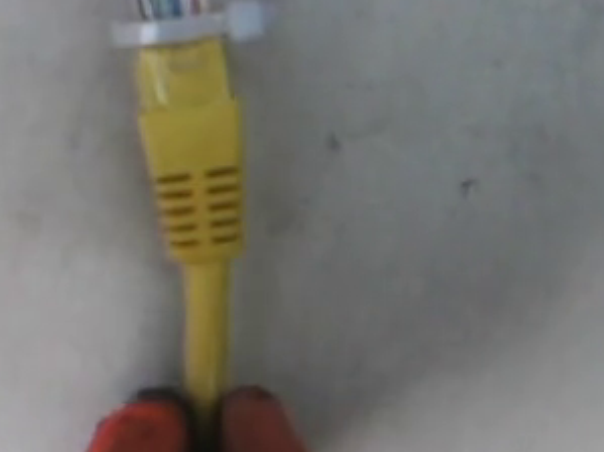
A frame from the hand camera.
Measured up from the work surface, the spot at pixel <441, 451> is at 0.0 centimeters.
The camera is 12.3 centimeters above the work surface.
